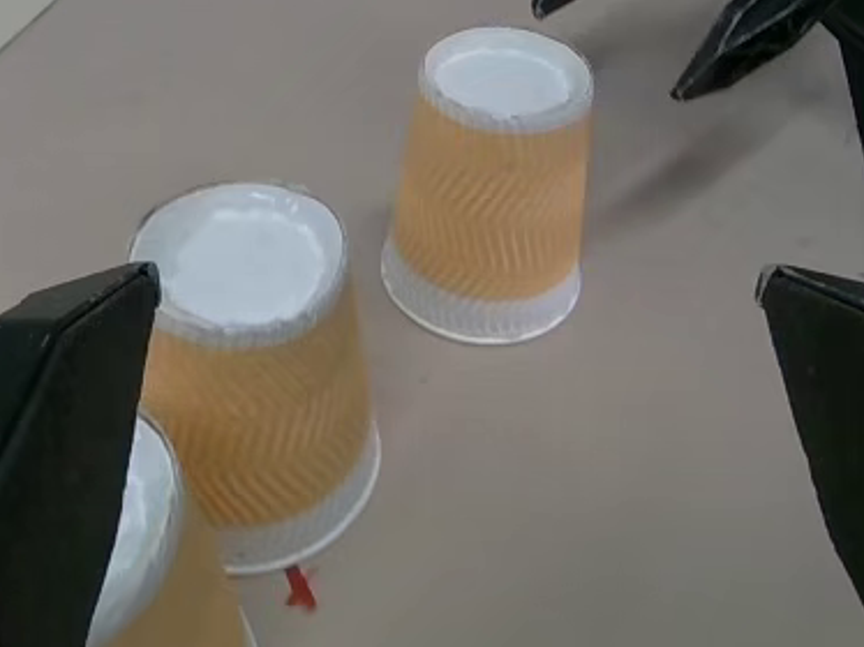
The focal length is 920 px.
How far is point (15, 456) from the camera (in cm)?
6.6
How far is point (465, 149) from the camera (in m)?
0.267
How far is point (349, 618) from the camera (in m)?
0.234
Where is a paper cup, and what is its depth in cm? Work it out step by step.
Position in the image: (481, 259)
Endpoints: (476, 343), (497, 29)
Apparent size = √((497 - 476)² + (343 - 29)²) = 315 px
True size ≈ 10.2 cm
Distance = focal length · true size / apparent size = 920 · 10.2 / 315 = 29.8 cm
